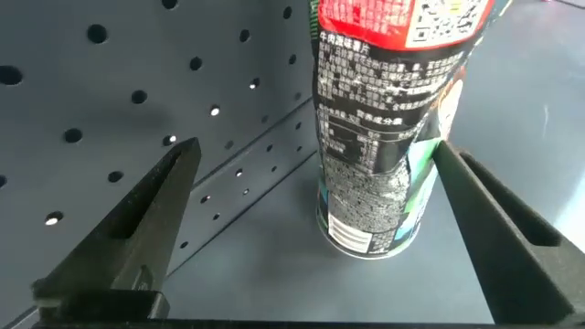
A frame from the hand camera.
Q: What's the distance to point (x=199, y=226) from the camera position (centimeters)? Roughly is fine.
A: 17 centimeters
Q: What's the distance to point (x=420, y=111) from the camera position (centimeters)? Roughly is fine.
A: 9 centimeters
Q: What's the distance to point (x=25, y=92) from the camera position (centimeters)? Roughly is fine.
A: 8 centimeters
